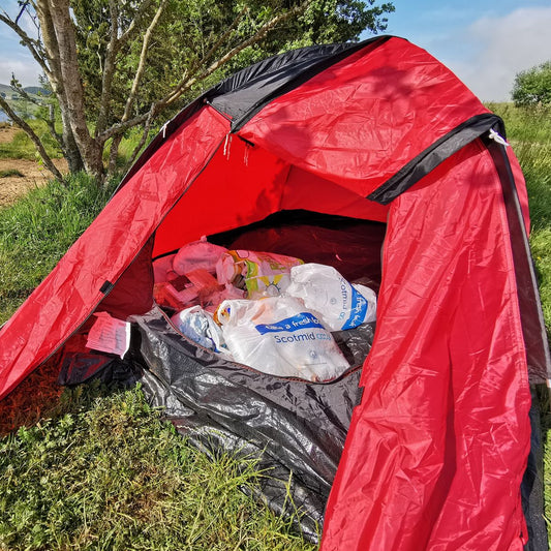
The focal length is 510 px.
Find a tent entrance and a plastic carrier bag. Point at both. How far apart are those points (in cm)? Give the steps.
Tent entrance: at (258, 396), depth ≈ 130.3 cm
Plastic carrier bag: at (280, 338), depth ≈ 141.4 cm
Gap across the image ≈ 14.6 cm
Depth gap = 141.4 - 130.3 = 11.1 cm
Straight-line distance = sqrt(gap across the image^2 + depth gap^2) = sqrt(14.6^2 + 11.1^2) = 18.3 cm
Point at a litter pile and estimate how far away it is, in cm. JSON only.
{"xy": [263, 307], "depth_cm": 150.3}
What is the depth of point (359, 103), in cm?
127.7
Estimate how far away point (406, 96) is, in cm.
125.0
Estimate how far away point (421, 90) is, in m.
1.255
